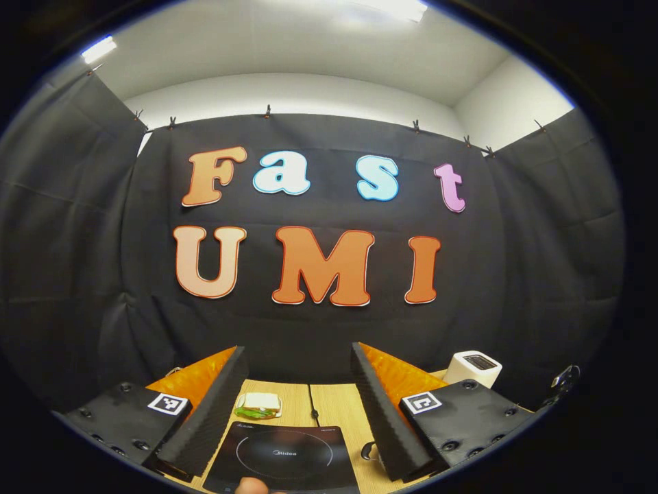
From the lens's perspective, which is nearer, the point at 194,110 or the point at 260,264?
the point at 260,264

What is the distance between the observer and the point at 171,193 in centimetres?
74.0

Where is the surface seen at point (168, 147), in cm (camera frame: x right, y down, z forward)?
(-78.4, -59.4, 78.1)

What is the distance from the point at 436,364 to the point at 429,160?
1.013m

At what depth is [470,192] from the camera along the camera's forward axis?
0.839 meters

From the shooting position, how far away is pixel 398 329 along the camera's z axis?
2.577 feet

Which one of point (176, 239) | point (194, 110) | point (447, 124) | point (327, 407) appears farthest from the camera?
point (447, 124)

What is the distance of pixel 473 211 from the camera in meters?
0.831

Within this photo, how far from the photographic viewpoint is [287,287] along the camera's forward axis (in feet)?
2.435

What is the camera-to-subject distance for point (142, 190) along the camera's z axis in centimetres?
68.7

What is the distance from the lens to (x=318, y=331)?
752 millimetres

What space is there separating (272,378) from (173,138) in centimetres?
139.9

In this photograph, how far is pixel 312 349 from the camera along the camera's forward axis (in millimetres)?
747

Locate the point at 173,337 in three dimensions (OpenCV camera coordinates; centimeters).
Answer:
(-64.3, 44.7, 68.5)

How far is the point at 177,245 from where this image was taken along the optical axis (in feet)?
2.293

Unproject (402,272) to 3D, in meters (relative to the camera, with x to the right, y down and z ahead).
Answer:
(0.282, 0.105, 0.795)

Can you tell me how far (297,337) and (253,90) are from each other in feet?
6.448

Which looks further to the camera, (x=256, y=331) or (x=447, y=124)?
(x=447, y=124)

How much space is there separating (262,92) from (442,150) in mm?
1420

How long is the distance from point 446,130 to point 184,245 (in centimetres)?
214.3

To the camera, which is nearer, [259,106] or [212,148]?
[212,148]

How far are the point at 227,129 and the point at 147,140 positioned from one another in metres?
0.558

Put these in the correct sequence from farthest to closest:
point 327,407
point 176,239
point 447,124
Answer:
point 447,124, point 176,239, point 327,407
